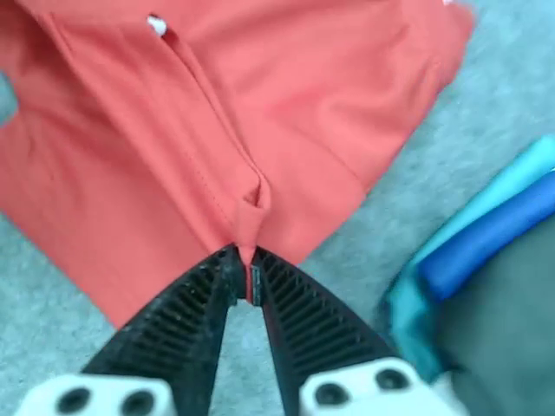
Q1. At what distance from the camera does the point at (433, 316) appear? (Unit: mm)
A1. 199 mm.

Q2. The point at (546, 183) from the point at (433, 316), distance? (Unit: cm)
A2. 9.5 cm.

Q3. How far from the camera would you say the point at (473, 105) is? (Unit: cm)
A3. 21.7 cm.

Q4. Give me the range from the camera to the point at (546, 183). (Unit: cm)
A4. 21.1 cm.

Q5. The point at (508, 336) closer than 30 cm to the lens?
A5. Yes.

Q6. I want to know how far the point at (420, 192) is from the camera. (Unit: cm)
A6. 21.8 cm.

